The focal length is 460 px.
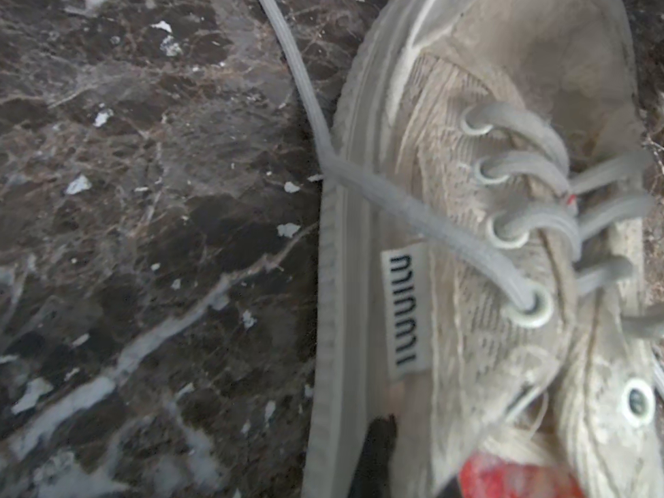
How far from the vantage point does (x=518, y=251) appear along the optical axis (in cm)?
8.7

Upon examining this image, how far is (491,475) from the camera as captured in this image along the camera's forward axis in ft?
0.29

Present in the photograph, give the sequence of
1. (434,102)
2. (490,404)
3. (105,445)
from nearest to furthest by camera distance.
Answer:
(490,404) → (434,102) → (105,445)

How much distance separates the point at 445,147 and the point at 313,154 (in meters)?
0.06

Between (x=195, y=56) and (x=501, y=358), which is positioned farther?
(x=195, y=56)

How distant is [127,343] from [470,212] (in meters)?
0.10

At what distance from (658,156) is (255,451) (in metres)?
0.20

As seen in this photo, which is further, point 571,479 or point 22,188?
point 22,188

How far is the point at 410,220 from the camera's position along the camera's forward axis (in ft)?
0.31

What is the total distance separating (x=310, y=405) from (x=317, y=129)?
0.08 m

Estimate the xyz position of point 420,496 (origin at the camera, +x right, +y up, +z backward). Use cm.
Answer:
(1.4, -3.5, -7.5)

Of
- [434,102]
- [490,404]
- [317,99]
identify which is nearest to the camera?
[490,404]

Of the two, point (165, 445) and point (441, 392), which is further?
point (165, 445)

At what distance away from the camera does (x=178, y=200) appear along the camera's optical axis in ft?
0.48

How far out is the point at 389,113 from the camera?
113 mm

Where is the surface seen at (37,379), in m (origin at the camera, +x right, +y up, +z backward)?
(-0.073, -0.029, -0.134)

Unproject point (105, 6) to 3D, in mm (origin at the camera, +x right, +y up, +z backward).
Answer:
(-71, 73, -148)

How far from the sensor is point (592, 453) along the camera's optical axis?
0.08m

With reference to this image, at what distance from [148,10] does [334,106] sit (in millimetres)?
66

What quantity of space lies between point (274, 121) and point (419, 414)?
0.11 metres

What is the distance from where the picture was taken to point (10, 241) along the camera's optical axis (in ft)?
0.45

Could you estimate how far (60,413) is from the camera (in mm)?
134

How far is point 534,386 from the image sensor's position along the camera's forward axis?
7.8 centimetres
